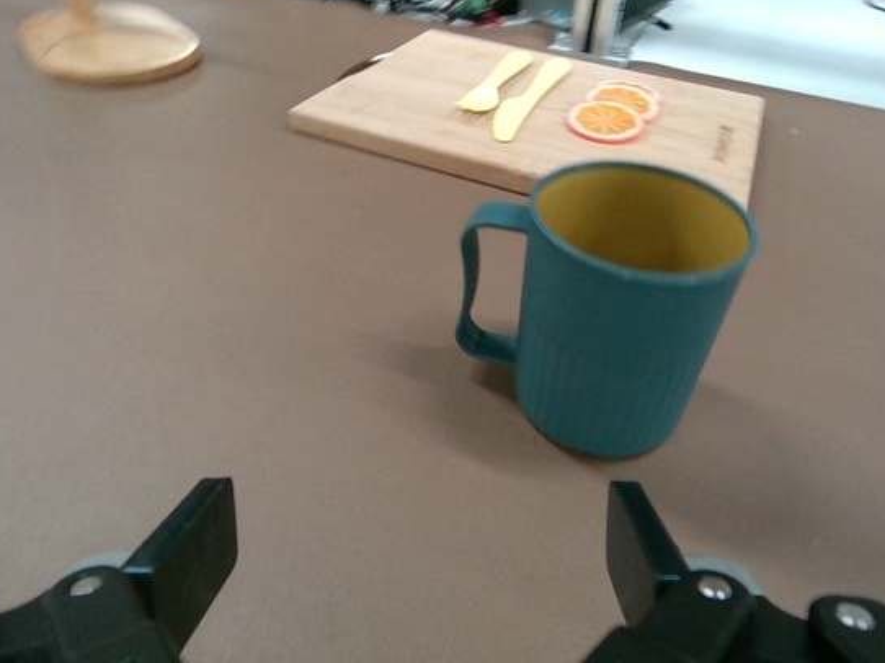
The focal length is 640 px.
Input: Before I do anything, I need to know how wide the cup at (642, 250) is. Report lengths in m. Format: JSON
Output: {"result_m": 0.101}
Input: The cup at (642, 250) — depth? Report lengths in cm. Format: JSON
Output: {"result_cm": 27.6}
